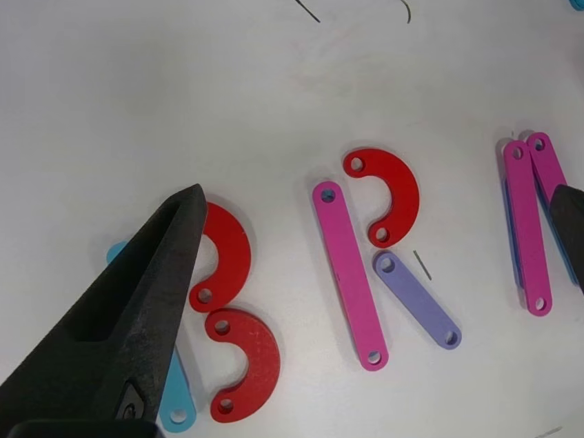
estimated 3D distance, point x=389, y=346 to point x=370, y=249: 7.0 centimetres
point x=91, y=304 observed depth: 8.6 centimetres
Euclidean distance point x=201, y=91 to point x=91, y=304: 22.7 centimetres
deeper object, point x=230, y=41 vs point x=30, y=414: point x=230, y=41
Euclidean distance point x=25, y=172 to point x=30, y=414: 24.9 centimetres
point x=201, y=91 depth value: 29.0 centimetres
camera depth of point x=25, y=172: 28.1 centimetres
